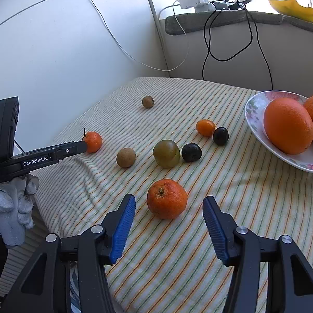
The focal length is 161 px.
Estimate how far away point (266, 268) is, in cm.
9.5
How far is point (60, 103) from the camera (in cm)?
34.5
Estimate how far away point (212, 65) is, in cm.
47.4
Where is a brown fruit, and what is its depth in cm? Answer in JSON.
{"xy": [126, 157], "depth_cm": 20.5}
